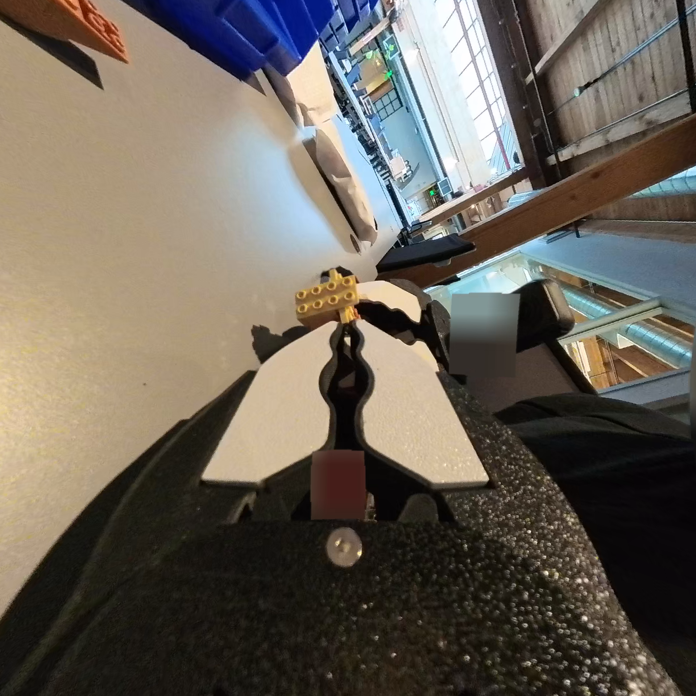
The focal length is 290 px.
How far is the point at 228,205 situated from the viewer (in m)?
0.183

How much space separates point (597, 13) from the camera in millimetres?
3219

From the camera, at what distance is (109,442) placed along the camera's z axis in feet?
0.270

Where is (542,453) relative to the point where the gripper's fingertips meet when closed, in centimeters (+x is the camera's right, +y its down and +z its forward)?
(18.4, 11.0, 13.2)

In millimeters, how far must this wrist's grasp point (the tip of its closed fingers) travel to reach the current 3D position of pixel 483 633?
116

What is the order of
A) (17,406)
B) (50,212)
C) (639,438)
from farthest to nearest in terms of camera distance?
(639,438), (50,212), (17,406)

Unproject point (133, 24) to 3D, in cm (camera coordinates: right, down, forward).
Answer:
(-12.1, -18.3, 16.5)

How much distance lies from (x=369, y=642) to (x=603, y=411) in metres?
0.397

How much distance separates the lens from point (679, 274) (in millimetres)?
2608

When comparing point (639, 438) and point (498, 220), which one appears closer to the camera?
point (639, 438)

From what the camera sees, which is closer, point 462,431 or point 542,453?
point 462,431

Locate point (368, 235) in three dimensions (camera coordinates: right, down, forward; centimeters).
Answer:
(3.5, -18.8, 48.7)

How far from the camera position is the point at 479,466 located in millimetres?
66

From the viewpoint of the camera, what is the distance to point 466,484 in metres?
0.063

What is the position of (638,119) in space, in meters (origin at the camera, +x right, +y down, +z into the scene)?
(2.982, -2.349, 2.997)

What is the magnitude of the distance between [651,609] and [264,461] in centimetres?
22.7

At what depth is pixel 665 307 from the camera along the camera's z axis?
2.401m

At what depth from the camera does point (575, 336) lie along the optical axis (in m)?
2.724

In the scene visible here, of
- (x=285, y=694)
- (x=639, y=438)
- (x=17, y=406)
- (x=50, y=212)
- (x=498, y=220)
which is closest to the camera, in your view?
(x=285, y=694)

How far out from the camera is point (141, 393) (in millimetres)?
95

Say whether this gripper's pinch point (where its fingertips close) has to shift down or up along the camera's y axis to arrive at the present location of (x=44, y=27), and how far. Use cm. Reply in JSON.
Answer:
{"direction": "up", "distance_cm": 10.6}

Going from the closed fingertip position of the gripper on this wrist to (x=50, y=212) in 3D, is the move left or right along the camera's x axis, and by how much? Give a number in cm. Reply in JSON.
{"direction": "left", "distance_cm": 9.2}

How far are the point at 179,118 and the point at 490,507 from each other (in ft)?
0.778

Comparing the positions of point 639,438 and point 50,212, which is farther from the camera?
point 639,438

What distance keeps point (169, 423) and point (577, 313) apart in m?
5.530

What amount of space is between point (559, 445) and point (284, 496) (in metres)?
0.306

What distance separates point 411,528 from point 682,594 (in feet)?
0.722
